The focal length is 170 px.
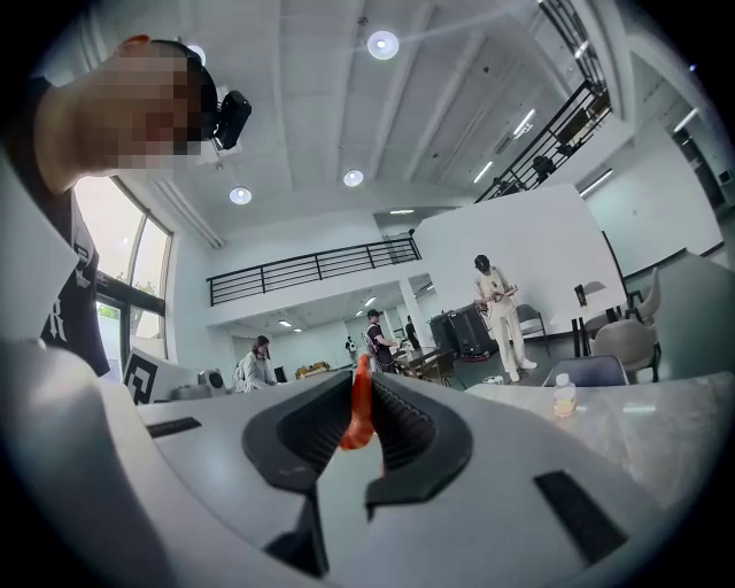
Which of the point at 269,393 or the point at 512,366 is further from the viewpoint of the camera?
the point at 512,366

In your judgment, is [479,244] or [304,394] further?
[479,244]

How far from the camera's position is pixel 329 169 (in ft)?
13.476

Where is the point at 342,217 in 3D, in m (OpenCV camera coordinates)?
(-0.708, -2.161, 4.827)

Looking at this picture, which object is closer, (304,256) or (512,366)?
(512,366)

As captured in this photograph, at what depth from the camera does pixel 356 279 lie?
4367 millimetres

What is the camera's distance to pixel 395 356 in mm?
2825

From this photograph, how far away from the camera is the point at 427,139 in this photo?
3675 mm

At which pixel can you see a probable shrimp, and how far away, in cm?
(357, 417), 9.8 cm

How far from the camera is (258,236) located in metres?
4.263

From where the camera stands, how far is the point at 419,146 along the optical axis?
3.944 metres

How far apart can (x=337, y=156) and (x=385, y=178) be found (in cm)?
188.2

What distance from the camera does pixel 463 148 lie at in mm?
3965

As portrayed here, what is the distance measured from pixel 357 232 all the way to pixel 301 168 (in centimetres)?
232.1

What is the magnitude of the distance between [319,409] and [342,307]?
508.6 centimetres

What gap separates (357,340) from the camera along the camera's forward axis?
5958 millimetres

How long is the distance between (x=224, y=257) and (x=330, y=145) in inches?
158.96

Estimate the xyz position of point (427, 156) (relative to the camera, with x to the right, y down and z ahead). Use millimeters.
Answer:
(1847, -4093, 4333)
